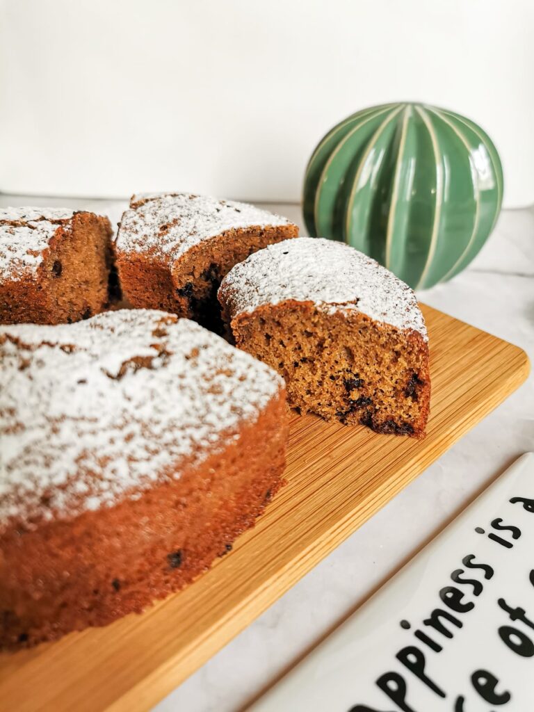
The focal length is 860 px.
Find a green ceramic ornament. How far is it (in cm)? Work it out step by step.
Location: (406, 188)
Opposite edges: (307, 167), (500, 208)
Size in pixels = sqrt((500 - 307)^2 + (208 - 167)^2) = 197 px
Physical size: about 9.8 cm
Distance from the camera = focal length * physical size / size in pixels = 860 * 9.8 / 197 = 42.8 cm
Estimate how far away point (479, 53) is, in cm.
53.8
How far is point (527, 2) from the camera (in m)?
0.520
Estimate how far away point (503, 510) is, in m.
0.341
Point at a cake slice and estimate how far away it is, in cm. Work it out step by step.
Location: (334, 332)
Opposite edges: (245, 260), (427, 411)
Size in pixels = sqrt((427 - 245)^2 + (411 - 260)^2) = 236 px
Physical size: about 9.7 cm
Distance from the camera = focal length * physical size / size in pixels = 860 * 9.7 / 236 = 35.3 cm
